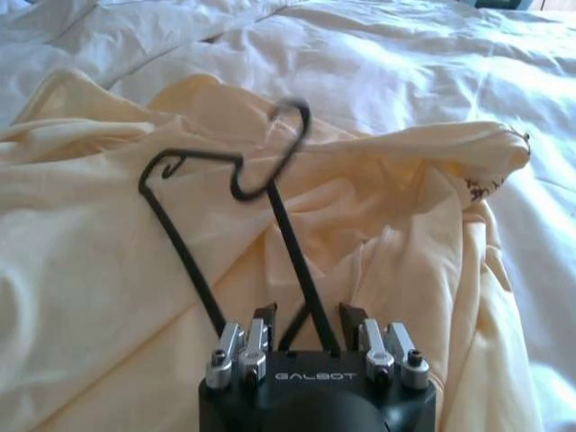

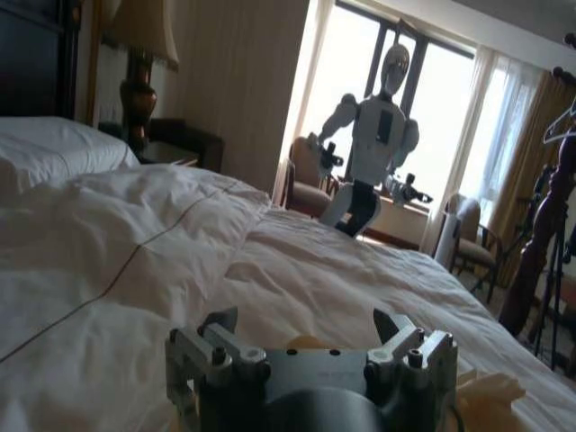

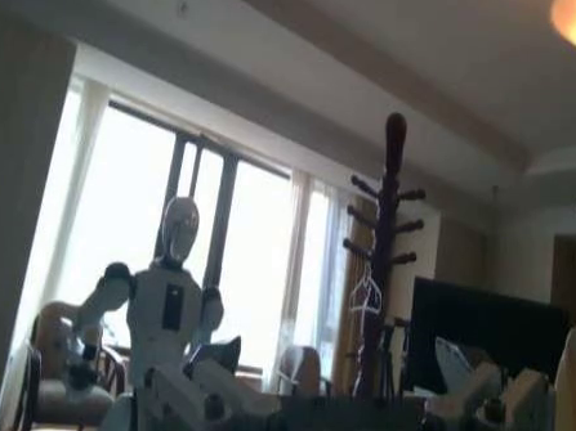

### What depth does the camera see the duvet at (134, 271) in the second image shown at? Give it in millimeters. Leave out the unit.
581

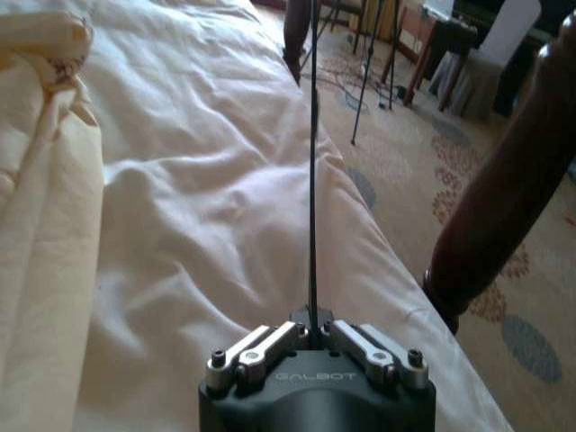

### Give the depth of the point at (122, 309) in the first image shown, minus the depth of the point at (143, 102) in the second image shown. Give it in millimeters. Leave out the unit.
-1580

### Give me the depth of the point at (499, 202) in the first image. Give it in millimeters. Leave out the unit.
330

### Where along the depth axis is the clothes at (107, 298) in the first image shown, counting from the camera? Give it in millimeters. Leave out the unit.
269

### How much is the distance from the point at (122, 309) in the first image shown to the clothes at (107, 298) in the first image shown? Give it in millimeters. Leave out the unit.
21

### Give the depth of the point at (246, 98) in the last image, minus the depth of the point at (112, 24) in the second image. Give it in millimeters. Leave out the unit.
-1189

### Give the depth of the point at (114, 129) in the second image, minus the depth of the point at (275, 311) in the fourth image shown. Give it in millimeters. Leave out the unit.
1401

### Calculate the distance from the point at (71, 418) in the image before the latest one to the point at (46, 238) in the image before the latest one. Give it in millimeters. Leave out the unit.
1318

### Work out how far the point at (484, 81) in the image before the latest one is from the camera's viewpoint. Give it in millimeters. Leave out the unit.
3111

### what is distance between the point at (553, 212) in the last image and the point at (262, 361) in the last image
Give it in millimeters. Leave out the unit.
2767

